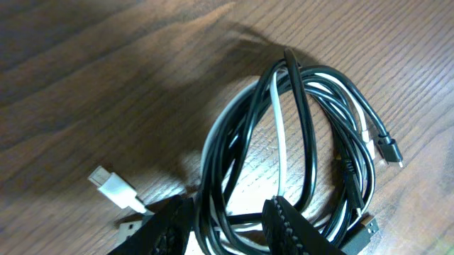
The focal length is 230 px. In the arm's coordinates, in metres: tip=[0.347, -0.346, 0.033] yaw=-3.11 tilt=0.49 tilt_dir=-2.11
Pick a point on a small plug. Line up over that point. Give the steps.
Small plug: at (388, 147)
Spot straight below the gripper: (222, 204)
Error right in the image ≈ 0.124 m
Error up in the image ≈ 0.018 m
Image right, in the arm's axes = (cos(yaw), sin(yaw)) = (cos(-3.11), sin(-3.11)) = (-1.000, -0.032)
Image up, in the arm's axes = (-sin(yaw), cos(yaw)) = (0.032, -1.000)
Move = error right × image right + error up × image up = 0.124 × (-1.000, -0.032) + 0.018 × (0.032, -1.000) = (-0.123, -0.022) m
New position = tip + move = (0.347, -0.346) + (-0.123, -0.022) = (0.224, -0.368) m
Length of the move = √((-0.123)² + (-0.022)²) = 0.125 m
Lined up already (within 0.02 m)? 0.125 ≥ 0.02, so no
